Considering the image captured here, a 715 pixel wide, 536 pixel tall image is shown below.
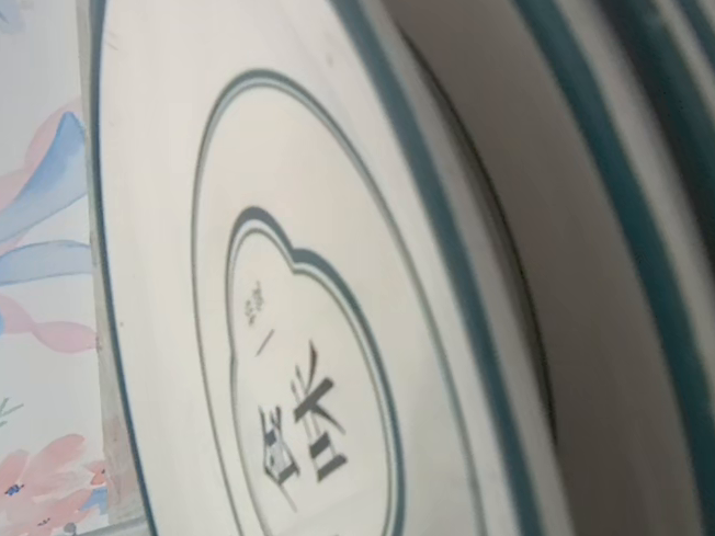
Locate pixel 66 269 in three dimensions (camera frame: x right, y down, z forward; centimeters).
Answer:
(-17.2, 0.1, 48.2)

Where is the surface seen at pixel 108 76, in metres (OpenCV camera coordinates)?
(-0.051, -0.038, 0.167)

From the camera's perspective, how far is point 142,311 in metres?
0.201

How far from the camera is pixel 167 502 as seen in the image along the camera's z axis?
0.206 m

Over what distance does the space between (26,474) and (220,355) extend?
51.2 centimetres

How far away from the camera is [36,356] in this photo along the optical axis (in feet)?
1.719

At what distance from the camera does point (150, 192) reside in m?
0.174

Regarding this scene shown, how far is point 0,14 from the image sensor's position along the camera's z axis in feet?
1.172

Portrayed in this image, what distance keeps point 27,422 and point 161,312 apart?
42.6cm

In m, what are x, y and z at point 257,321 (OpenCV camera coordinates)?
(-0.018, 0.010, 0.144)

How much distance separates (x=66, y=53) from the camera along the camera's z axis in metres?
0.383

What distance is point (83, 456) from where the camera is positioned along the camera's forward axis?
0.632 m

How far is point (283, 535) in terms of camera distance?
0.159 m

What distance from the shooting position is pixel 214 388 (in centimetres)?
17.3
